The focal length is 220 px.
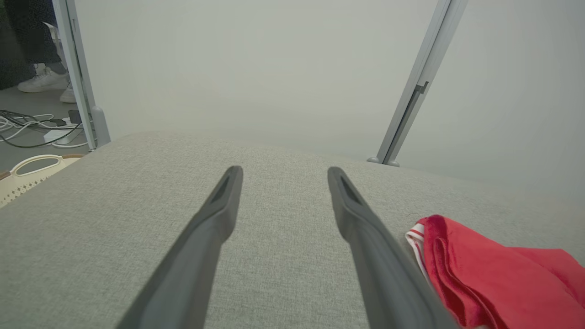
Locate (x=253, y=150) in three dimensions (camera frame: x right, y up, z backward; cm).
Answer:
(-7.2, 1.1, -41.7)

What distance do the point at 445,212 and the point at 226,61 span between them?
2.121ft

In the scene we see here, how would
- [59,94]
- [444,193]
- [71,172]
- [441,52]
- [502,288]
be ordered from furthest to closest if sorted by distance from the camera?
[59,94] > [441,52] > [444,193] > [71,172] > [502,288]

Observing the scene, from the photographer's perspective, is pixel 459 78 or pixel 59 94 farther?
pixel 59 94

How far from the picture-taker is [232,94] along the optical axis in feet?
2.317

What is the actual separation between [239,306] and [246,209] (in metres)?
0.110

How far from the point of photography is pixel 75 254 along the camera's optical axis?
0.636ft

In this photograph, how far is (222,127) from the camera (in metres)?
0.766

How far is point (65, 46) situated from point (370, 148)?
1026mm

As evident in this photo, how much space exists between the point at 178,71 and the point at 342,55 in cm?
49.6

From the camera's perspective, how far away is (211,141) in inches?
16.85

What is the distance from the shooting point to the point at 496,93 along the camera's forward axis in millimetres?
630

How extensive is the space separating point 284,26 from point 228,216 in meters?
0.641

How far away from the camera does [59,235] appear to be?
209 mm

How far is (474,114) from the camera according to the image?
66.5 cm

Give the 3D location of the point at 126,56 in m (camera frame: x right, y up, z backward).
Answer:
(-0.513, 0.308, -0.679)

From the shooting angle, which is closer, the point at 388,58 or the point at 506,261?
the point at 506,261

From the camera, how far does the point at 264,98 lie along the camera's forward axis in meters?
0.704

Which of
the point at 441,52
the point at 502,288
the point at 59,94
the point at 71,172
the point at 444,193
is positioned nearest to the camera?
the point at 502,288

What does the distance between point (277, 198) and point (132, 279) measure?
170 millimetres

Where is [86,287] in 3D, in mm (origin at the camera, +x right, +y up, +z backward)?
(-167, -107, -172)

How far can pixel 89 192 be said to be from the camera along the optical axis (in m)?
0.267

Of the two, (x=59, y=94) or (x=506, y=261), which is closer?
(x=506, y=261)
